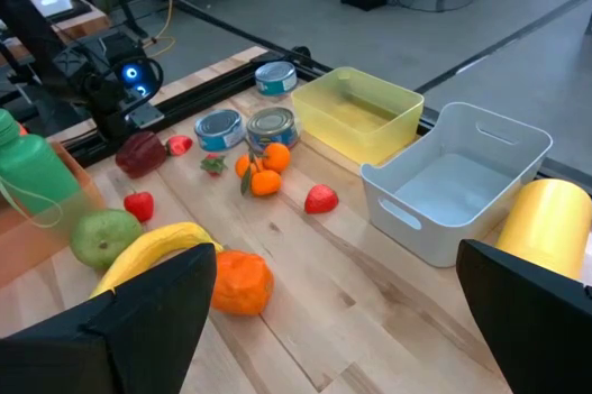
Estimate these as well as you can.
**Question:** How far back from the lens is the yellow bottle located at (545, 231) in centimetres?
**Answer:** 33.4 cm

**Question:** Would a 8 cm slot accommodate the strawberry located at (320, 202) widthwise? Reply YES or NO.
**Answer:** YES

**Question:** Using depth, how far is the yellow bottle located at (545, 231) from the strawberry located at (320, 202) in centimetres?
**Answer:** 25.3 cm

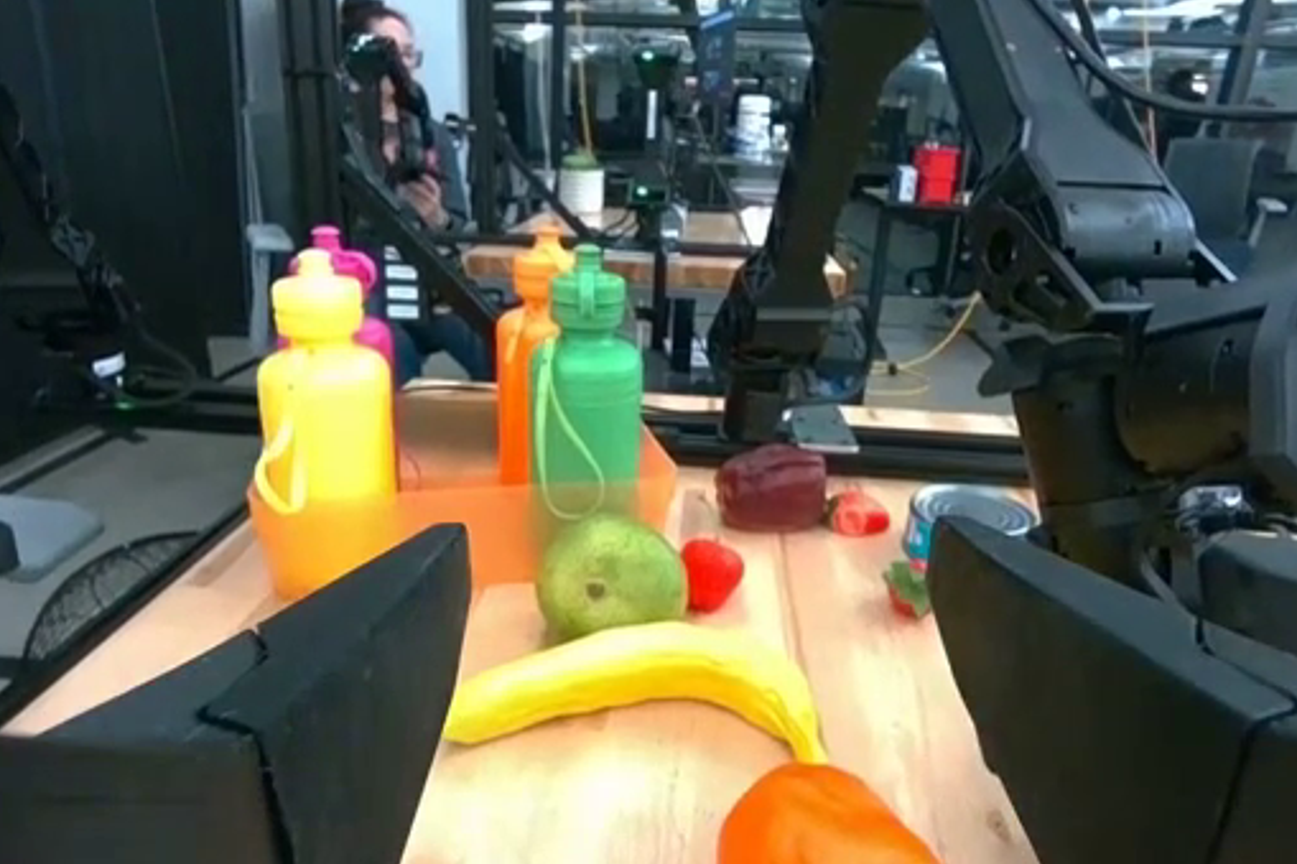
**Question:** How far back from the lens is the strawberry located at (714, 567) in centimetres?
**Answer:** 49.0 cm

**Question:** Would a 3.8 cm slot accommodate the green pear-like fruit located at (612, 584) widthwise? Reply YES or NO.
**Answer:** NO

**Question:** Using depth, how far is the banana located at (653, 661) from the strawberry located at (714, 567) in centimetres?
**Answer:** 10.4 cm

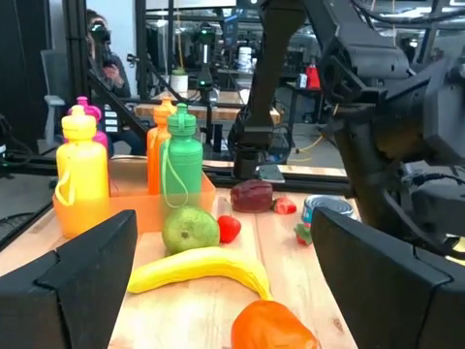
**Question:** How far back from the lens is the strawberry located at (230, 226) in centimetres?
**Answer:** 49.0 cm

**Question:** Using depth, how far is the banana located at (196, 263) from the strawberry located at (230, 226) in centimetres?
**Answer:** 11.2 cm

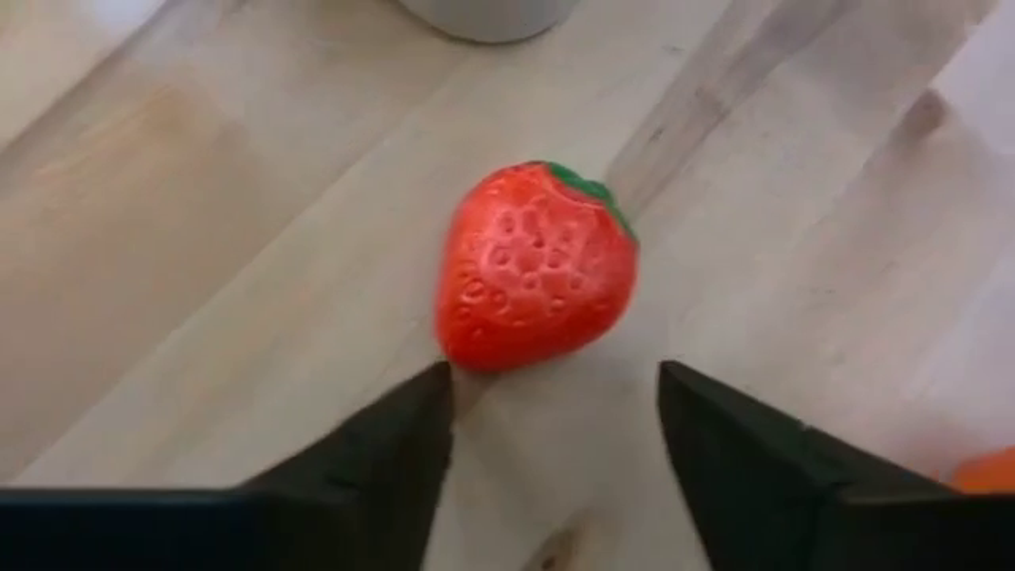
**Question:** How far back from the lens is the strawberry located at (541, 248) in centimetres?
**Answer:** 9.6 cm

